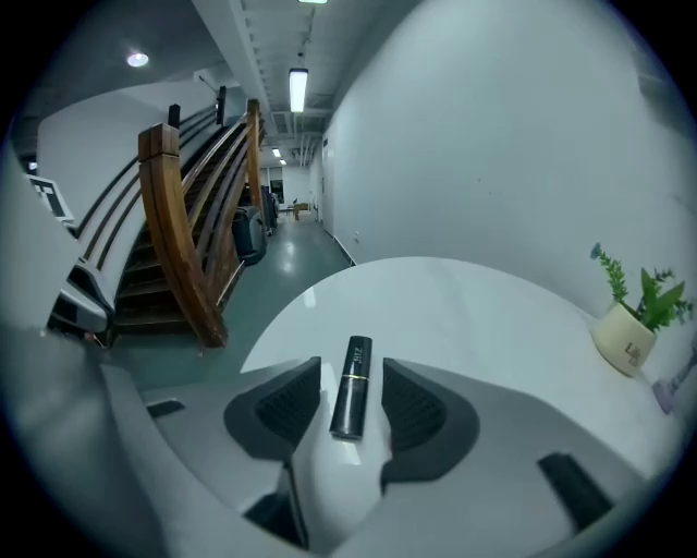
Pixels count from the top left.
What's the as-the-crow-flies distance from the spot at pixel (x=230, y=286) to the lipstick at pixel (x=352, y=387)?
About 178.1 centimeters.
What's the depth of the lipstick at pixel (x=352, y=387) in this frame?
10.0 centimeters.
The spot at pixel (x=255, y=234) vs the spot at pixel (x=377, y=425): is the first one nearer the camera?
no
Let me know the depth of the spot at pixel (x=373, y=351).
I'd say 14.5 centimeters.
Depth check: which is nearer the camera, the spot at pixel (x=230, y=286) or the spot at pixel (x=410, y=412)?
Looks like the spot at pixel (x=410, y=412).
